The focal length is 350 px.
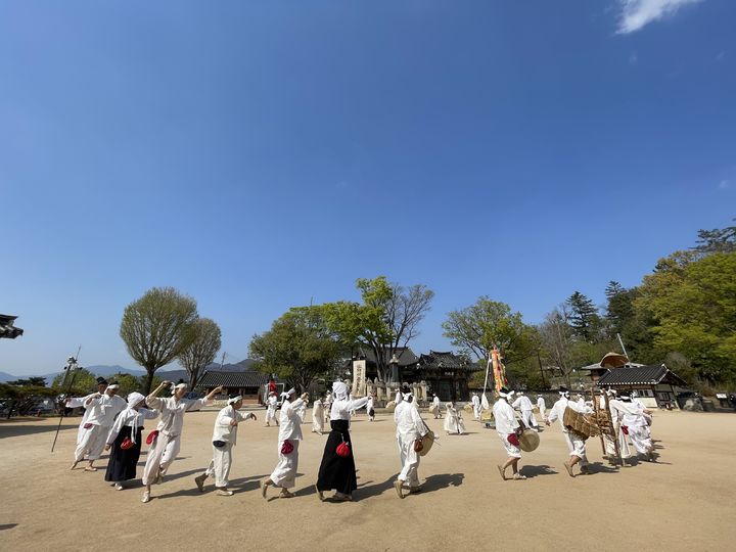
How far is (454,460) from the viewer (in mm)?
8922

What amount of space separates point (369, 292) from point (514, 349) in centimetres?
1714

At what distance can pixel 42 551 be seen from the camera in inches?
154

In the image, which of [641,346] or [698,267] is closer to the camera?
[698,267]

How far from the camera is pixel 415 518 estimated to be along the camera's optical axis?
16.0ft

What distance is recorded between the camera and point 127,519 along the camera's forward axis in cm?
488

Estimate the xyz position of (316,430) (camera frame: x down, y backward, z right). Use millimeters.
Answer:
(6855, -15352, -2285)

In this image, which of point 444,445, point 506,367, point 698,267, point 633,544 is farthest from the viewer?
point 506,367

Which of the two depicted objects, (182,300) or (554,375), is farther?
(554,375)

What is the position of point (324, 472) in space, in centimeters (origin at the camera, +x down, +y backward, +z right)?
(322, -568, -71)

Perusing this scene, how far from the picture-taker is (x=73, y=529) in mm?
4566

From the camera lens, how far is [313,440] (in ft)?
42.5

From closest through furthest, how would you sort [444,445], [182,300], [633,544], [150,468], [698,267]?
[633,544] < [150,468] < [444,445] < [698,267] < [182,300]

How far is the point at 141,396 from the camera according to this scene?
7.12 m

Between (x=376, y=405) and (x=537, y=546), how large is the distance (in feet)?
98.8

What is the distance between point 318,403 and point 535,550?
12.6 meters

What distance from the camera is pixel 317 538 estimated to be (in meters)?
4.27

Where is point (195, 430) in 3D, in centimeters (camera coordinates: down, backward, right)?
(703, -1575, -782)

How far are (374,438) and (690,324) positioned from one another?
2370 cm

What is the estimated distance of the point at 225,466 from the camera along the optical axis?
621cm

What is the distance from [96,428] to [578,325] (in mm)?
79216

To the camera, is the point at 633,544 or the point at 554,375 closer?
the point at 633,544

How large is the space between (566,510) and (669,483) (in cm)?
328
